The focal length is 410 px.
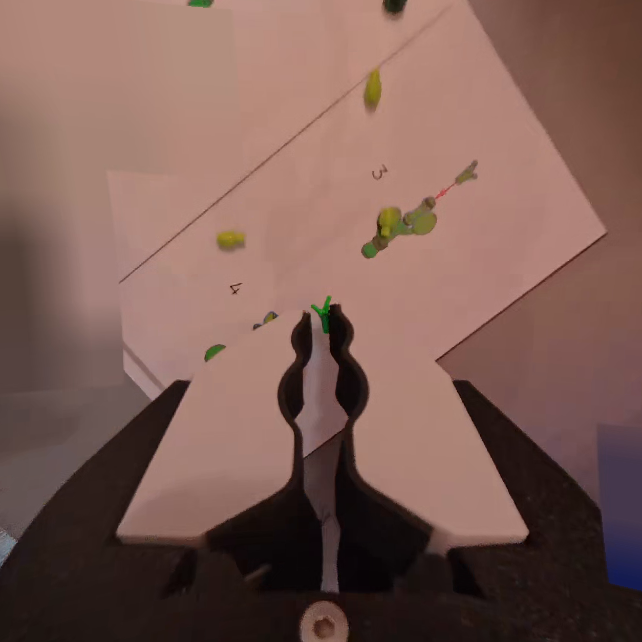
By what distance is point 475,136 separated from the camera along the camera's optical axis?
0.492ft

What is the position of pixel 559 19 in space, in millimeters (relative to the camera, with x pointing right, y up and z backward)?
(82, 102, -145)

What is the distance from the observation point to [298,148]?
150mm

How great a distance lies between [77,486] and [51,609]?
2.0cm

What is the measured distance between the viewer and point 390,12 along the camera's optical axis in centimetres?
14.4

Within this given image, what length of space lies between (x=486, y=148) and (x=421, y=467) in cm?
12.5

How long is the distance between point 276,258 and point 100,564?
4.48 inches

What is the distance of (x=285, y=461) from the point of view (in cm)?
7.4

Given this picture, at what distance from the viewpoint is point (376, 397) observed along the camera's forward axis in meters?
0.088

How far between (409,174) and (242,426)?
0.368ft

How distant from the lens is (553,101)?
0.149 metres

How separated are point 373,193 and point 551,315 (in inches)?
3.26

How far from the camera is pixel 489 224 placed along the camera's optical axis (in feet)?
0.505

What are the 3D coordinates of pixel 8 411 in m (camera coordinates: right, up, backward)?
(-0.121, -0.036, -0.161)

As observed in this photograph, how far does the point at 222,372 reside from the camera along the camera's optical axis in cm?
9.6

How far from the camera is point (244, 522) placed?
0.210 ft

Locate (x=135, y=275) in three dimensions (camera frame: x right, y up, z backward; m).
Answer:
(-0.068, 0.016, -0.155)
